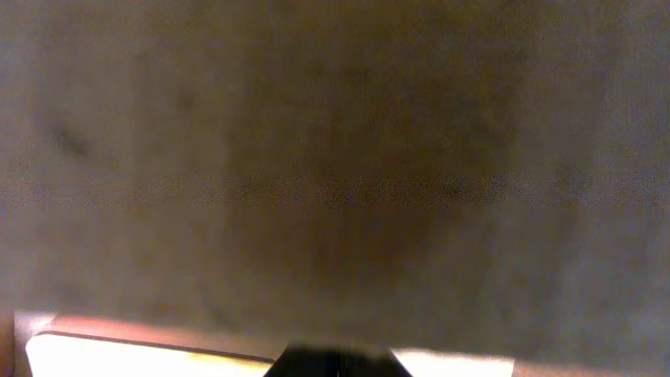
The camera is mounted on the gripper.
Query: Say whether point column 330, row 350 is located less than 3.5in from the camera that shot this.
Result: yes
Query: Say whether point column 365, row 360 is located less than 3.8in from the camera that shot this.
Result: yes
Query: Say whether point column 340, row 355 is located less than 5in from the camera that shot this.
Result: yes
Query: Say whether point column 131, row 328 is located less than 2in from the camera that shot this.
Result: no
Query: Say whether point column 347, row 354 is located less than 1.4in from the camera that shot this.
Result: no
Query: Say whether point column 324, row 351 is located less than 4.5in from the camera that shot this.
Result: yes
